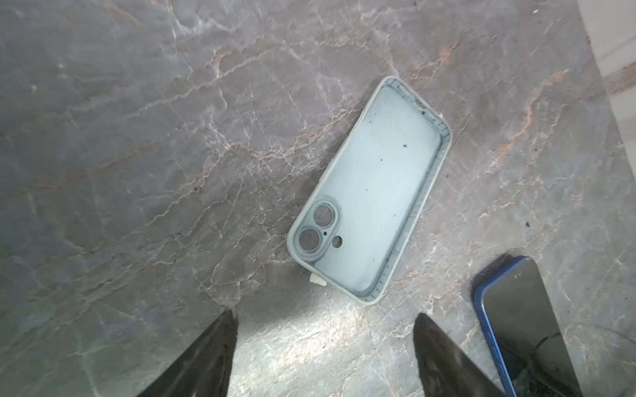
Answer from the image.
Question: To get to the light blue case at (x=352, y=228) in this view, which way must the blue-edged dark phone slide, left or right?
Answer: Left

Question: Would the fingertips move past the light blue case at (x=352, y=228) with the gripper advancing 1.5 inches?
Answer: No

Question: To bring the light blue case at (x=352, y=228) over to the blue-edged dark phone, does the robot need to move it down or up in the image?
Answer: Down

